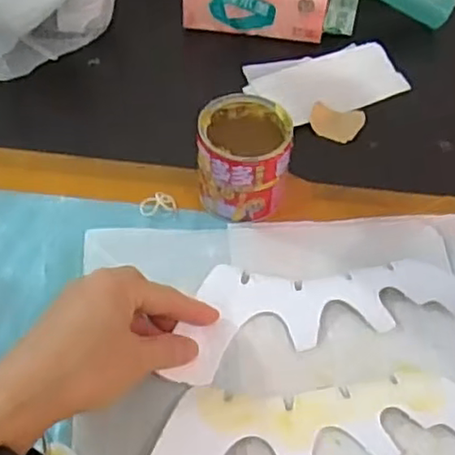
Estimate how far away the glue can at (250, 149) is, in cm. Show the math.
Edges: (242, 92), (242, 222)
Physical size ~ 9.4 cm
Apparent size = 222 - 92 = 130 px
Focal length ~ 650 px
Depth = focal length * physical size / apparent size = 650 * 9.4 / 130 = 47.0 cm
